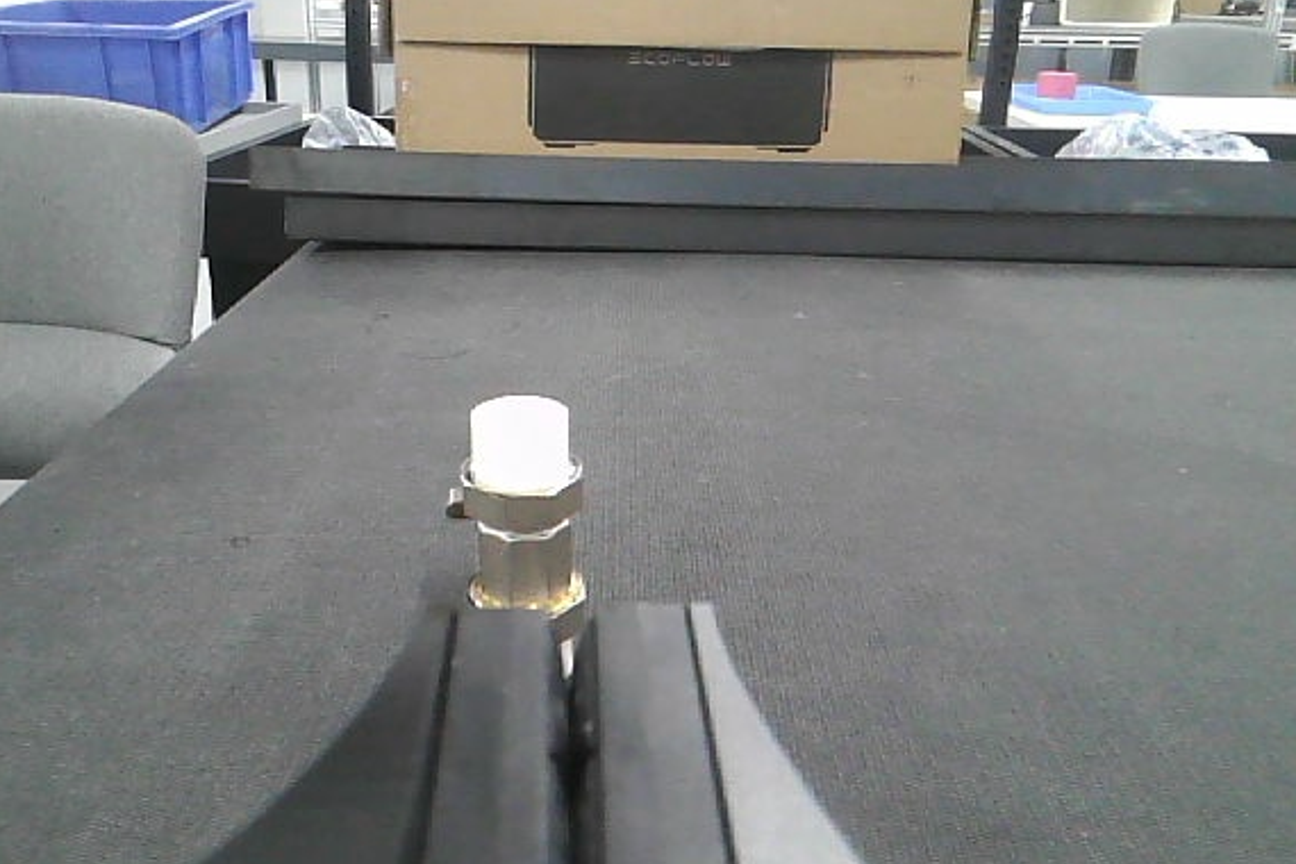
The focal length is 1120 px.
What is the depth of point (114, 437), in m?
0.57
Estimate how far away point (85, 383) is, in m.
1.16
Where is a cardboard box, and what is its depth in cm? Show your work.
Position in the image: (703, 17)
Opposite edges: (395, 13), (970, 21)
Size in pixels = sqrt((970 - 395)^2 + (21 - 13)^2) = 575 px
Actual size: about 44.9 cm
Distance from the camera = focal length * actual size / size in pixels = 1120 * 44.9 / 575 = 87.5 cm
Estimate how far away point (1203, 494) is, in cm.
51.2
